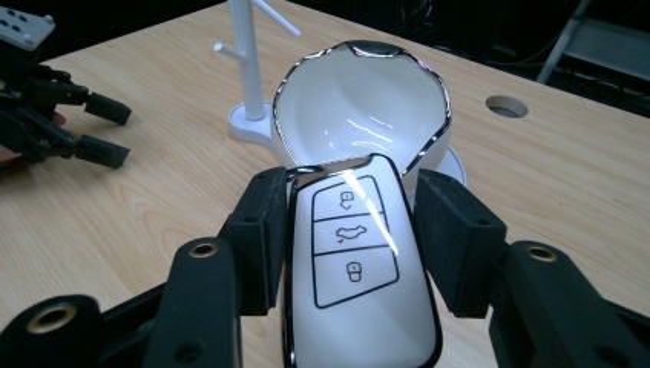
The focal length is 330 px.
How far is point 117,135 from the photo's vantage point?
1.183 feet

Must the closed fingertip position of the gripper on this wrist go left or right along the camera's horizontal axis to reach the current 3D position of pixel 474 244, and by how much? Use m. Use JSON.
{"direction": "right", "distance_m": 0.024}

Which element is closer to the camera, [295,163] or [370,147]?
[295,163]

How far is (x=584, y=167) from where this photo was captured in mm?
333

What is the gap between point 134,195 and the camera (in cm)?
30.2

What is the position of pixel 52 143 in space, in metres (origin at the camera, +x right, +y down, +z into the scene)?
(-0.227, -0.034, 0.276)

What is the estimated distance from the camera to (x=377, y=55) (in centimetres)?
25.3

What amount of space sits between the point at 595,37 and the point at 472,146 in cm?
155.2

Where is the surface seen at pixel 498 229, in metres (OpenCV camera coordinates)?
(0.038, 0.010, 0.072)

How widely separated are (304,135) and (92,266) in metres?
0.197

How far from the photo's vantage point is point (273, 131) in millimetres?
241

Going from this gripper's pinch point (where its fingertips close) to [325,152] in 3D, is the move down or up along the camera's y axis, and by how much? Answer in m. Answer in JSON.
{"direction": "up", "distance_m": 0.034}

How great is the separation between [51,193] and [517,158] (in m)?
0.452

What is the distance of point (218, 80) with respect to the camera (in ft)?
1.448

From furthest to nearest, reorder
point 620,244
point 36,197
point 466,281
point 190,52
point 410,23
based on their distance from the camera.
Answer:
point 410,23 → point 190,52 → point 36,197 → point 620,244 → point 466,281

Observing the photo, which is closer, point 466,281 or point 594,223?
point 466,281

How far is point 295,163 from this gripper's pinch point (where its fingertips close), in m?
0.125

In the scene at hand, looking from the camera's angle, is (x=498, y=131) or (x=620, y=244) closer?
(x=620, y=244)

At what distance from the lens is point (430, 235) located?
91 mm

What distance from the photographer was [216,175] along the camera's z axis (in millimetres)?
319

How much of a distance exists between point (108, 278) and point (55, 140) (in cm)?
13.0

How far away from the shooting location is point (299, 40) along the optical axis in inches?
20.72

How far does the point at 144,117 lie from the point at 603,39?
179.4 centimetres

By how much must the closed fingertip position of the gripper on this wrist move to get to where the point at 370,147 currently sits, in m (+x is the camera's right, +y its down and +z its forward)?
(0.032, -0.038, 0.186)

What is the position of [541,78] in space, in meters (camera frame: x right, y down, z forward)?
(0.988, -0.476, 1.503)

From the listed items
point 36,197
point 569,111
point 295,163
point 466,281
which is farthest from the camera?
point 569,111

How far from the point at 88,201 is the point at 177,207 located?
0.270ft
